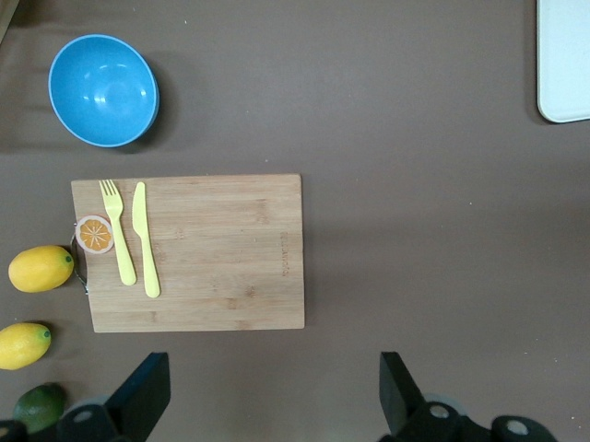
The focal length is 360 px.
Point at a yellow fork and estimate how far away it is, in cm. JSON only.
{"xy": [118, 231], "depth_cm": 52.0}
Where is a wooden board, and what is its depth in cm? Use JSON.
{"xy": [199, 254], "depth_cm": 53.3}
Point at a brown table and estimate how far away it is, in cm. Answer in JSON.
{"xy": [415, 231], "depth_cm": 54.0}
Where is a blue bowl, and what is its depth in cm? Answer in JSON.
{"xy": [102, 91], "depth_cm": 48.6}
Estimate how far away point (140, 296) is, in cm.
54.6
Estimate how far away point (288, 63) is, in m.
0.494
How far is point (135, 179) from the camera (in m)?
0.511
